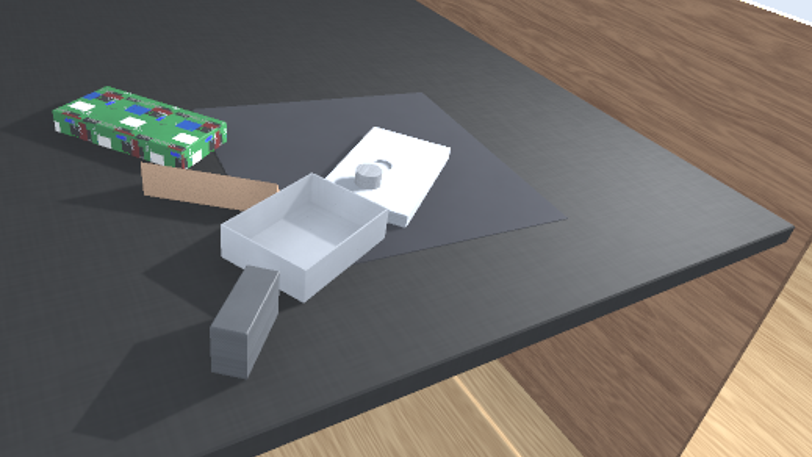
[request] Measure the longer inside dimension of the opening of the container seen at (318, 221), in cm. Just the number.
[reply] 13.0
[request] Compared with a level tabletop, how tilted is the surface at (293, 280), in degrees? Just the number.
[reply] 90
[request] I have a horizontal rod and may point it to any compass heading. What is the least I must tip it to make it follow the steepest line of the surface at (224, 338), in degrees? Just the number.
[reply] 89
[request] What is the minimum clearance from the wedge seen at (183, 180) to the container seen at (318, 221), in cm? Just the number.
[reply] 0.8
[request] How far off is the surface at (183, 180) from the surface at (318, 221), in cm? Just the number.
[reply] 14.5
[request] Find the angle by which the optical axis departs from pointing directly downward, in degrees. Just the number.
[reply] 55
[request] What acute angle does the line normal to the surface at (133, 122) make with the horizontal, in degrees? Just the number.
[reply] 90
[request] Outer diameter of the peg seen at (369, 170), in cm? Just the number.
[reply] 3.0
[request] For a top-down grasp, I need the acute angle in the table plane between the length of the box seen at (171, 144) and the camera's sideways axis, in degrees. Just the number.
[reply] 19
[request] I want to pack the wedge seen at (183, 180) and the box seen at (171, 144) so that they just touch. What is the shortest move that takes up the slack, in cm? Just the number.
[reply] 2.5
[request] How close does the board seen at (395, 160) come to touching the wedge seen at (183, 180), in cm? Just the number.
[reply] 3.6
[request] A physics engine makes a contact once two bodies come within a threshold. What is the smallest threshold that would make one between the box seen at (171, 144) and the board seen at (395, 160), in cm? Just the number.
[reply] 15.1
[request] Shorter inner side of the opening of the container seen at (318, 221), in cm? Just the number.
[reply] 9.7
